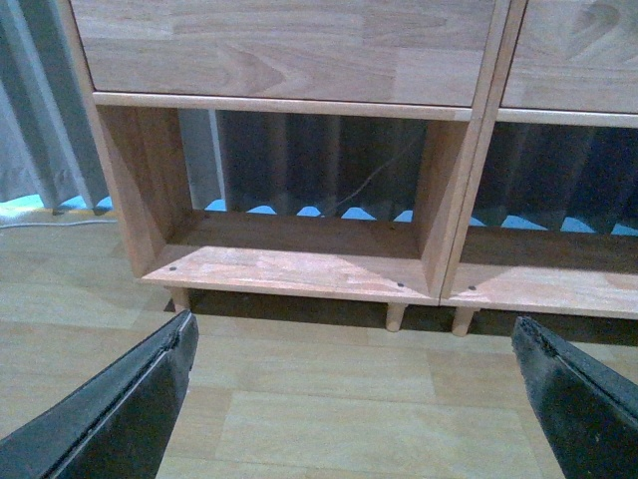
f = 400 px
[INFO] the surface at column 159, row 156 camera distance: 79 centimeters
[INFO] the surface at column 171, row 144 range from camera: 84 centimeters
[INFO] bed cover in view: no
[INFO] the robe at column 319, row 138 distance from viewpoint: no robe visible
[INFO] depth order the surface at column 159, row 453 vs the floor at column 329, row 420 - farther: the floor at column 329, row 420
